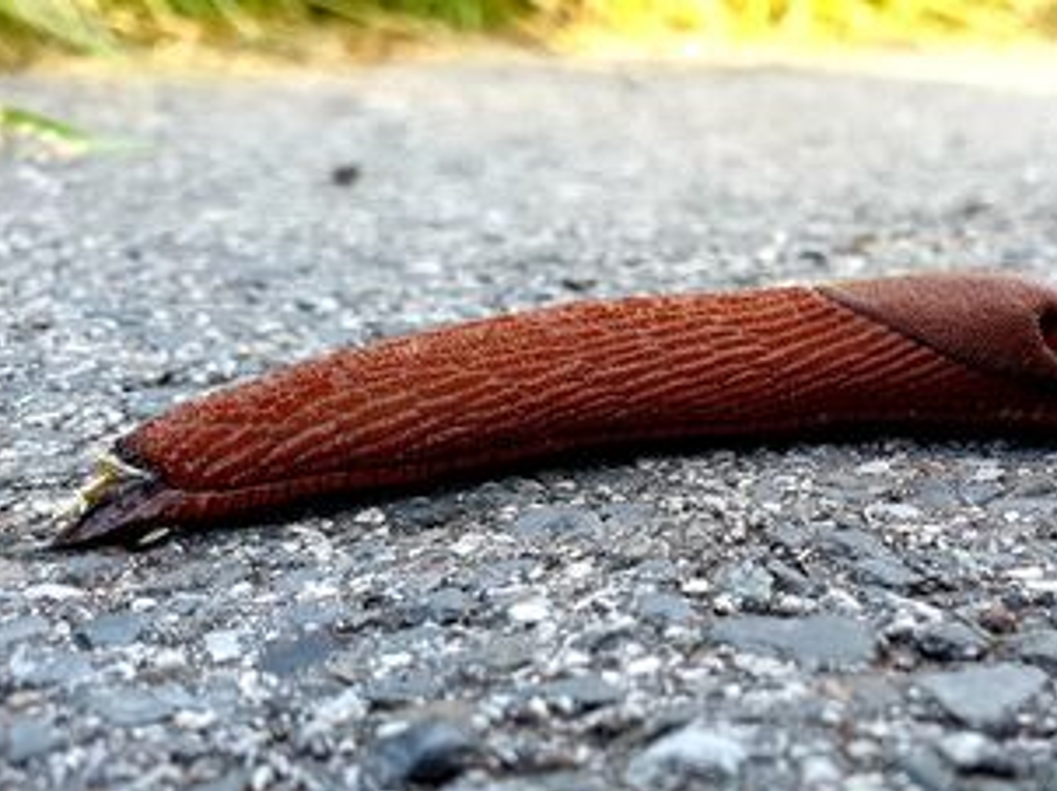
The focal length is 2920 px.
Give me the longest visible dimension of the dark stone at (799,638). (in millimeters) 12 mm
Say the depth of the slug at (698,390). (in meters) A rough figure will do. 0.25 m
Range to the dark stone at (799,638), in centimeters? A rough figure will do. 22 cm
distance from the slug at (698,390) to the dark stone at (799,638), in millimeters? 40 mm
